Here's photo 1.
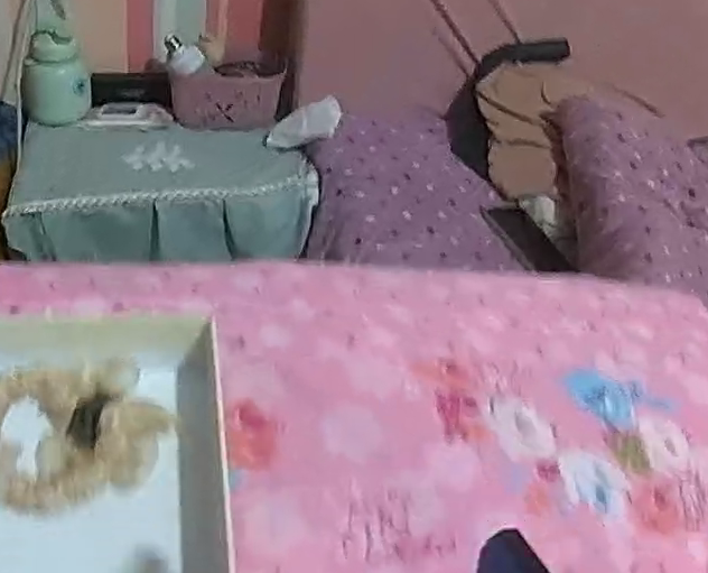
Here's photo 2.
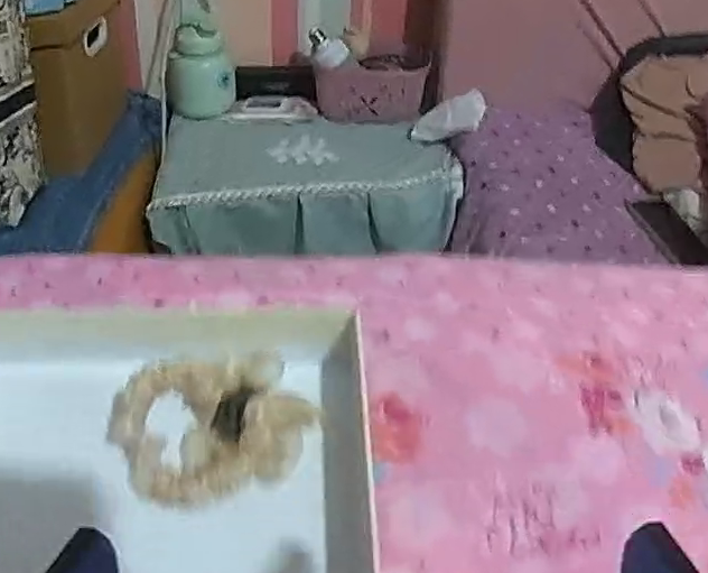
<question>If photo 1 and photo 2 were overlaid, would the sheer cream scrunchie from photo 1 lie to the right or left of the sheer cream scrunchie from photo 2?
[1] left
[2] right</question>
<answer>1</answer>
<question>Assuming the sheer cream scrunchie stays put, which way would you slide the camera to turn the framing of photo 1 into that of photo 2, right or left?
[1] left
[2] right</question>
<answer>1</answer>
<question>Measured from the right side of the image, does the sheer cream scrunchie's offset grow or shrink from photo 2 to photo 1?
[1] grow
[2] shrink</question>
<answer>1</answer>
